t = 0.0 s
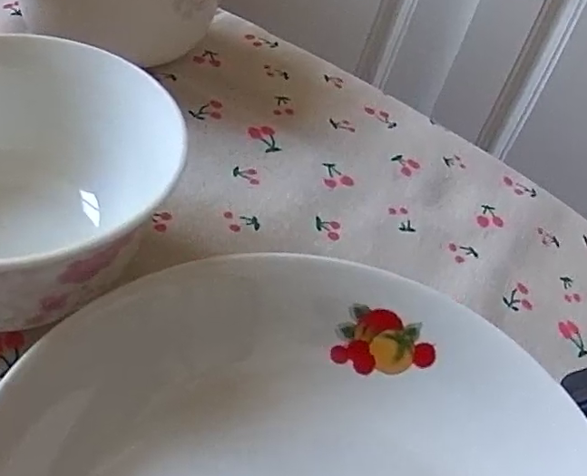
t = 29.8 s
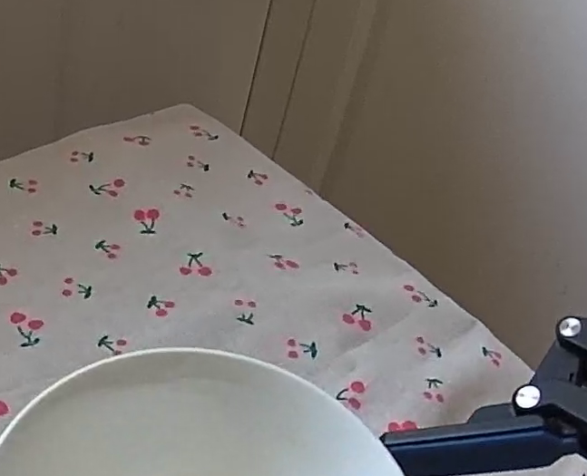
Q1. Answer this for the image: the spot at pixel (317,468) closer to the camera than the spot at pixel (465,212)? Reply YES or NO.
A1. YES

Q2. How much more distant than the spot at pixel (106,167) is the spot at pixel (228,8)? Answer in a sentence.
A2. Along the optical axis, the spot at pixel (228,8) is offset behind the spot at pixel (106,167) by 16.2 inches.

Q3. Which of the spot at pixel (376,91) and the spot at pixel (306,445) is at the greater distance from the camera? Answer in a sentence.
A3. Between the spot at pixel (306,445) and the spot at pixel (376,91), the one that lies farther from the camera is the spot at pixel (376,91).

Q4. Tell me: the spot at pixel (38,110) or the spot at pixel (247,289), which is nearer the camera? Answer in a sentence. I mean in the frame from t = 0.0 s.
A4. Of the spot at pixel (38,110) and the spot at pixel (247,289), the camera is closer to the spot at pixel (247,289).

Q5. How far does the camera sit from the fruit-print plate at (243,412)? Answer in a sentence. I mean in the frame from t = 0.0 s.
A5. The distance from the camera to the fruit-print plate at (243,412) is 7.0 inches.

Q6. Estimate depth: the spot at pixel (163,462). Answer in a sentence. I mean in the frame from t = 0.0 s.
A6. The distance between the lens and the spot at pixel (163,462) is 6.3 inches.

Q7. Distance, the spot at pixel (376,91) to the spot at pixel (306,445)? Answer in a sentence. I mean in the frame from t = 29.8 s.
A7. Measured in 3D, the distance from the spot at pixel (376,91) to the spot at pixel (306,445) is 24.6 inches.

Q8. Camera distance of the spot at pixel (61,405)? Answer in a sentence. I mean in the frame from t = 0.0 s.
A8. The scene depth at the spot at pixel (61,405) is 5.8 inches.

